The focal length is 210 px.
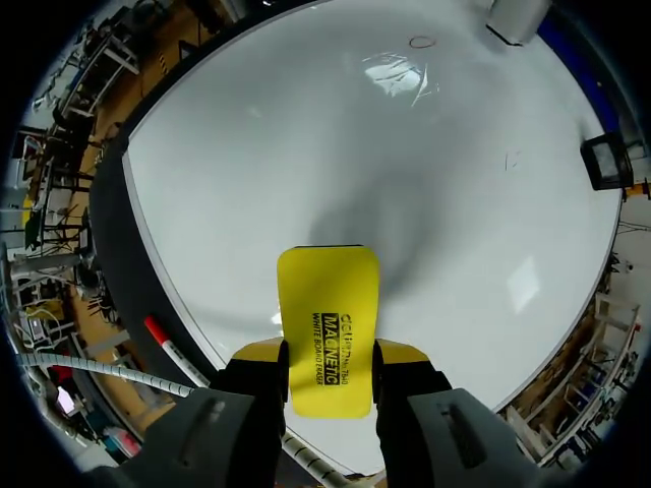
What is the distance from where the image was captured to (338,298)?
90 millimetres

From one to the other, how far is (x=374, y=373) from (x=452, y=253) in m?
0.112

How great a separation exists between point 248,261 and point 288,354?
0.298ft

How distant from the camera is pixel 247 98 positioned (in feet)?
0.501

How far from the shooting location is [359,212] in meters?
0.152

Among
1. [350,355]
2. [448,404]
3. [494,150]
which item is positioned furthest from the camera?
[494,150]

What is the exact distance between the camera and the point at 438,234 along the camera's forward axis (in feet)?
0.488

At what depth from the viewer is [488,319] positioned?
149 mm

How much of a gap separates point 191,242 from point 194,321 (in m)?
0.077

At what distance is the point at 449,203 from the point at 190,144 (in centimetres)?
24.0

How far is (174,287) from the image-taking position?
0.169 metres

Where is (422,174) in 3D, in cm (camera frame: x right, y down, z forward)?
(7.0, -5.7, 14.7)

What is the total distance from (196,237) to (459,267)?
8.78 inches

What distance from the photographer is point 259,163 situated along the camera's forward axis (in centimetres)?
15.6

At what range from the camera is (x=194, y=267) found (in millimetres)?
165

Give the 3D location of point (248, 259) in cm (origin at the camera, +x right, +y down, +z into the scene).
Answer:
(-6.5, 0.9, 16.1)

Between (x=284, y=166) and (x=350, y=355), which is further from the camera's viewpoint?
(x=284, y=166)

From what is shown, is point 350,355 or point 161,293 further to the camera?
point 161,293

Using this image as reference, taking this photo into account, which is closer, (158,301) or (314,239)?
(314,239)

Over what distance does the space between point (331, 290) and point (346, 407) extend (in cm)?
6.9

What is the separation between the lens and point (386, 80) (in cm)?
14.3

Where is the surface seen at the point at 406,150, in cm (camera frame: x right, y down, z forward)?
(5.8, -7.6, 14.7)

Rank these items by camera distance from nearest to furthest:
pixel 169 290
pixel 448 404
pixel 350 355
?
1. pixel 448 404
2. pixel 350 355
3. pixel 169 290
